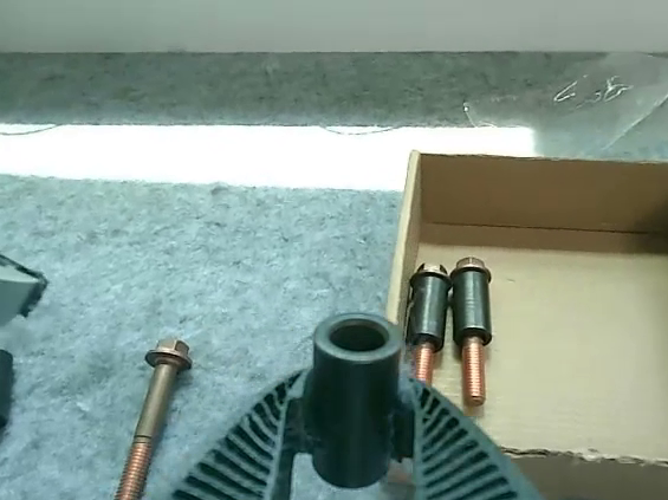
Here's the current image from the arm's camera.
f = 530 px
[request] real length of the upright black sleeve located at (358, 391)?
[reply] 37 mm
[request] Find the true width of the upright black sleeve located at (358, 391).
[reply] 19 mm
[request] Depth to the upright black sleeve located at (358, 391), please.
[reply] 101 mm
